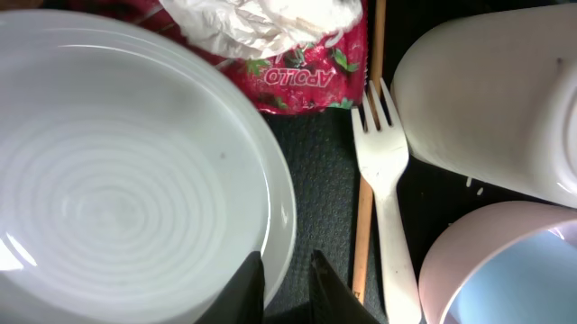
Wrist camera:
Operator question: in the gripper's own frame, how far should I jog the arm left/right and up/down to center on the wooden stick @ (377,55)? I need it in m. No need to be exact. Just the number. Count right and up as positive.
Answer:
(0.04, 0.06)
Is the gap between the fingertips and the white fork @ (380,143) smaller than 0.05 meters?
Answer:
no
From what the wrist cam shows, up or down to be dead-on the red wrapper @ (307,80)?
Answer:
up
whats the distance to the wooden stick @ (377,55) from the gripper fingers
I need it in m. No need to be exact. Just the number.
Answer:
0.11
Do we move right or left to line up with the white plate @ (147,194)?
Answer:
left
